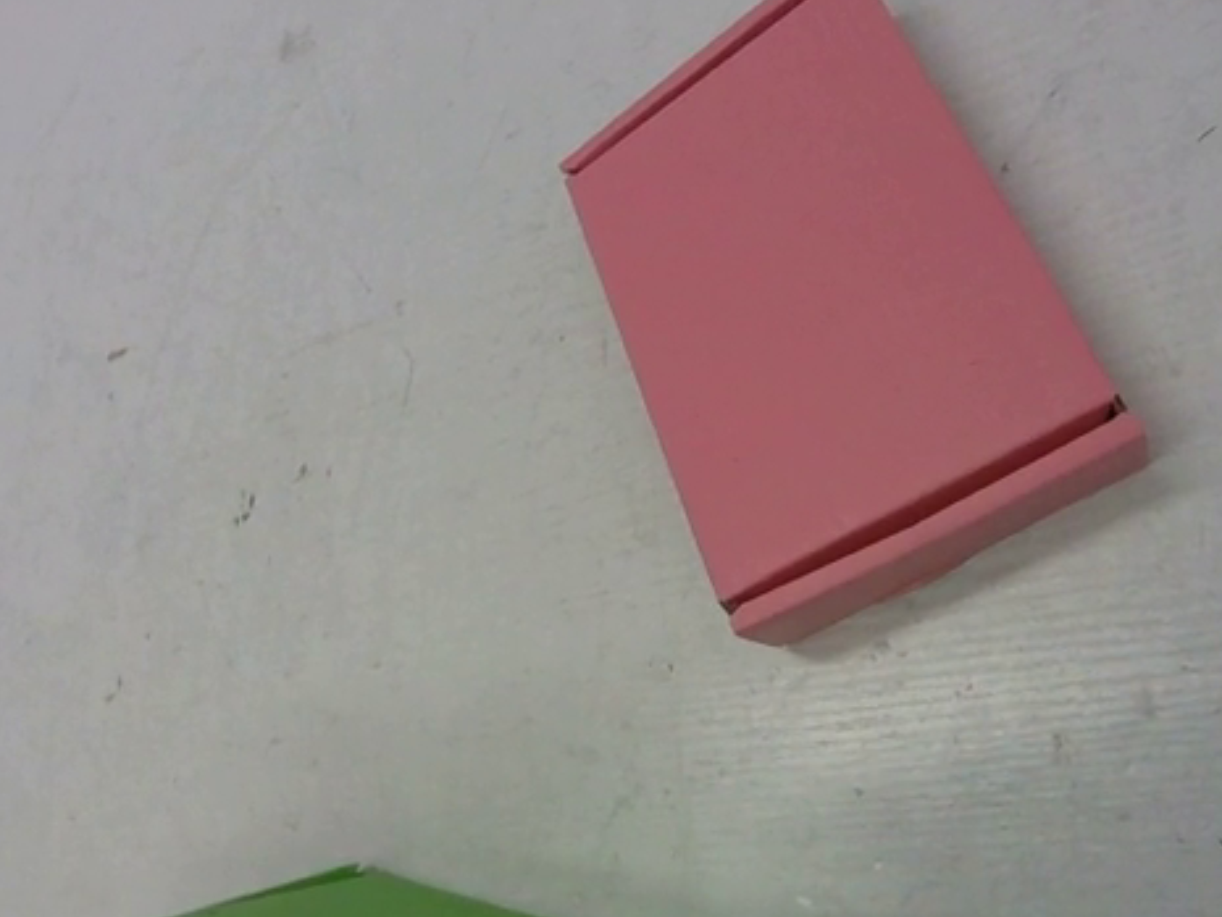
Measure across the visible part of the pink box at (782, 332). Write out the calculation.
True size: about 7.6 cm
Edges: (651, 411), (1002, 200)
Size in the image = sqrt((1002 - 651)^2 + (411 - 200)^2) = 410 px
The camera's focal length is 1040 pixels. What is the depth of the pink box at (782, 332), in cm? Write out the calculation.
Depth = focal length * true size / size in the image = 1040 * 7.6 / 410 = 19.3 cm
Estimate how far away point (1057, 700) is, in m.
0.184
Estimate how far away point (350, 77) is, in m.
0.329
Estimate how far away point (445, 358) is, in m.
0.280
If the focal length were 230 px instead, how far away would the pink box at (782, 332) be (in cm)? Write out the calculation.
Depth = focal length * true size / size in the image = 230 * 7.6 / 410 = 4.3 cm
